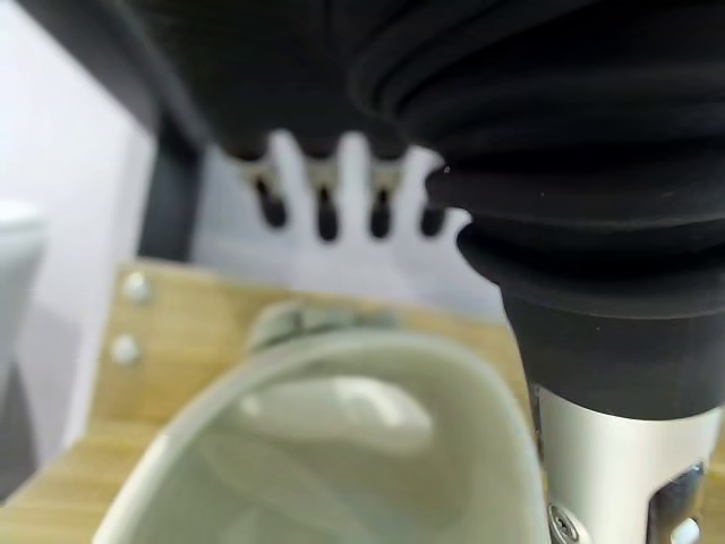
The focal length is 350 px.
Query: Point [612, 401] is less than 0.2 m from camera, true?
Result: Yes.
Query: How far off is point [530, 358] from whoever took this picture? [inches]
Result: Roughly 3.6 in.
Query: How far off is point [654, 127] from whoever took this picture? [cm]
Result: Roughly 4.9 cm.
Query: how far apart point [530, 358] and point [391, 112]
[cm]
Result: Roughly 6.7 cm.
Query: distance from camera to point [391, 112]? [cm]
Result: Roughly 7.3 cm.
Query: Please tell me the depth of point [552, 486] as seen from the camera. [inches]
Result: Roughly 4.2 in.
